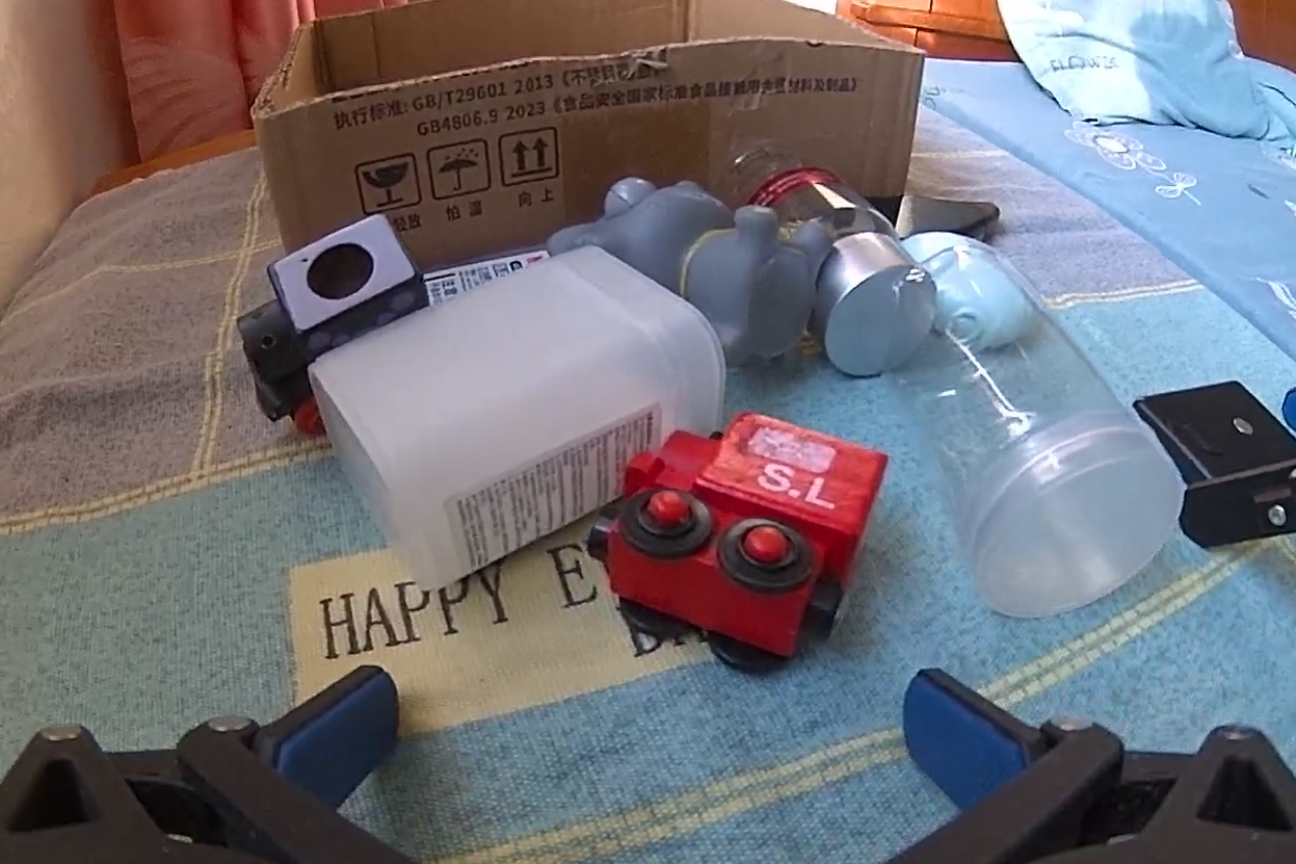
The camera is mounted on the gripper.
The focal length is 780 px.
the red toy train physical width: 1.9 inches
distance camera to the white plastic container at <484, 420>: 6.1 inches
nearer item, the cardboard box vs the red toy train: The red toy train
